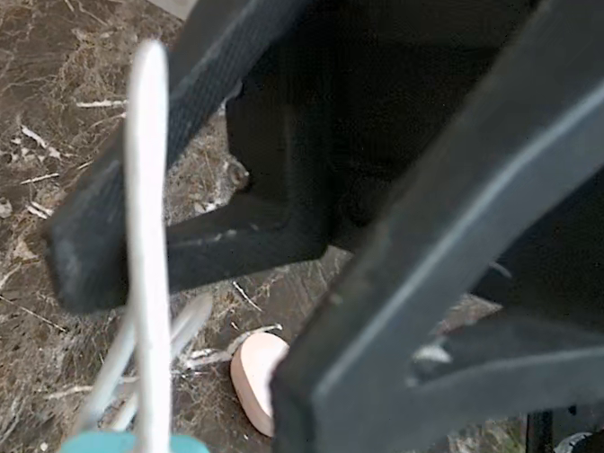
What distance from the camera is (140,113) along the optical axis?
0.068 metres

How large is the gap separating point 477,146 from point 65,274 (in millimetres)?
56

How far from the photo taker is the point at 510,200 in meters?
0.074

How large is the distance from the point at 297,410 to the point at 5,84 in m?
0.468

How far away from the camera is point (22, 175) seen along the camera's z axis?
404 millimetres

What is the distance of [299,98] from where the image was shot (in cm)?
13.1

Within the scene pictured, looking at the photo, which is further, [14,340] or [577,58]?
[14,340]

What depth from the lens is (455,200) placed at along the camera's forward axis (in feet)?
0.236

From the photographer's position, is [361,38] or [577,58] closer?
[577,58]

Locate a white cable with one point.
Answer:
(148,226)

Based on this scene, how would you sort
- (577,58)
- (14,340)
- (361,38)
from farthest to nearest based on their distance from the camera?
(14,340), (361,38), (577,58)

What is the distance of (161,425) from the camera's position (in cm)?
6.3

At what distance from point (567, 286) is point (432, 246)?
50 millimetres

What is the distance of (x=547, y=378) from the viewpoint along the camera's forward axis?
97mm

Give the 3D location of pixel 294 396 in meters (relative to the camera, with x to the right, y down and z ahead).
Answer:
(-0.001, 0.016, 0.063)

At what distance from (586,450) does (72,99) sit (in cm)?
43.2

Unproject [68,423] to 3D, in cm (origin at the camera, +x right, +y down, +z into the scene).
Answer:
(-13.3, 10.6, 32.2)

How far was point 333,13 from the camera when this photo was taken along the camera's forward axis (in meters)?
0.132
